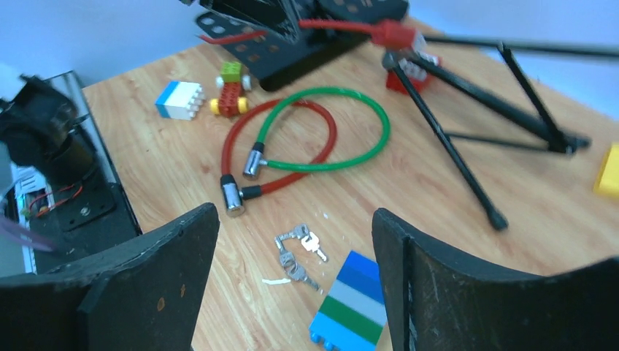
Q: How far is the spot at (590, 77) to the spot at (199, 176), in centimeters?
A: 66.9 centimeters
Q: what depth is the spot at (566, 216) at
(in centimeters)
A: 40.8 centimeters
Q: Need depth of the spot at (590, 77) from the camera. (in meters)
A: 0.528 meters
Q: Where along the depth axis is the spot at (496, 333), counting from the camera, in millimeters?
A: 55 millimeters
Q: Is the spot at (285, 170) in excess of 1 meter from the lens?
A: no
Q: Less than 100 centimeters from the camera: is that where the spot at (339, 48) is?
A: yes
